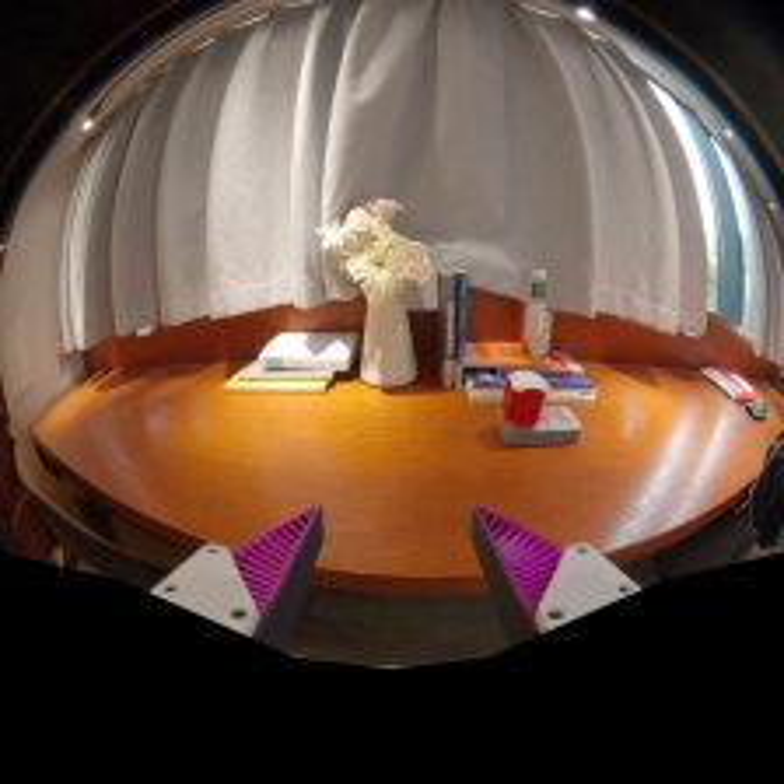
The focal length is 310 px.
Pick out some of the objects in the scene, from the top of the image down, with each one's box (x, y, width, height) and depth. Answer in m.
- white flower: [315, 220, 28, 28]; 0.526 m
- white flower: [388, 242, 42, 42]; 0.508 m
- clear bottle: [522, 270, 31, 90]; 0.577 m
- book: [438, 270, 17, 118]; 0.544 m
- white vase: [360, 290, 56, 98]; 0.631 m
- book: [259, 332, 98, 39]; 0.691 m
- book: [234, 360, 102, 22]; 0.721 m
- book: [466, 368, 129, 34]; 0.603 m
- red and white cup: [500, 371, 50, 56]; 0.413 m
- book: [224, 374, 105, 18]; 0.684 m
- gray box: [497, 406, 84, 38]; 0.437 m

